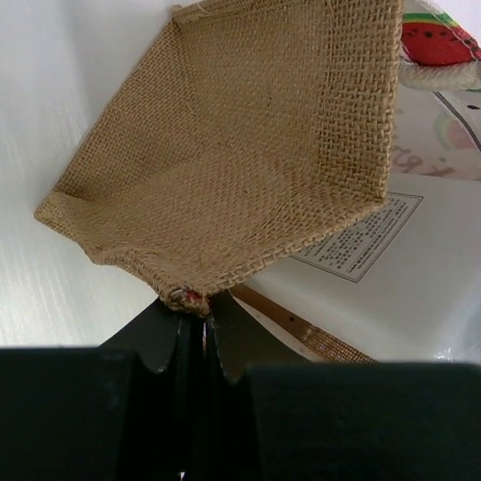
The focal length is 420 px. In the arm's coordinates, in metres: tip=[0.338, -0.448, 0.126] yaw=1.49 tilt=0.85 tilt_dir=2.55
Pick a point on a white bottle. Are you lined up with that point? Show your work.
White bottle: at (407, 285)
Where the gripper would land if lowered vertically: (111, 231)
Error right in the image: about 0.066 m
Error up in the image: about -0.004 m
Image right, in the arm's axes = (cos(yaw), sin(yaw)) = (cos(1.49), sin(1.49)) = (0.081, 0.997)
Image up, in the arm's axes = (-sin(yaw), cos(yaw)) = (-0.997, 0.081)
Move = error right * image right + error up * image up = 0.066 * (0.081, 0.997) + (-0.004) * (-0.997, 0.081) = (0.009, 0.065) m
New position = tip + move = (0.338, -0.448) + (0.009, 0.065) = (0.347, -0.383) m
Length of the move = sqrt(0.009^2 + 0.065^2) = 0.066 m
Lined up (within 0.02 m)? 0.066 >= 0.02, so no
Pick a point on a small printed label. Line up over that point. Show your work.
Small printed label: at (347, 254)
Where the gripper would land if lowered vertically: (111, 231)
Error right in the image: about 0.069 m
Error up in the image: about 0.001 m
Image right, in the arm's axes = (cos(yaw), sin(yaw)) = (cos(1.49), sin(1.49)) = (0.081, 0.997)
Image up, in the arm's axes = (-sin(yaw), cos(yaw)) = (-0.997, 0.081)
Move = error right * image right + error up * image up = 0.069 * (0.081, 0.997) + 0.001 * (-0.997, 0.081) = (0.005, 0.069) m
New position = tip + move = (0.338, -0.448) + (0.005, 0.069) = (0.343, -0.379) m
Length of the move = sqrt(0.005^2 + 0.069^2) = 0.069 m
Lined up already (within 0.02 m)? 0.069 >= 0.02, so no
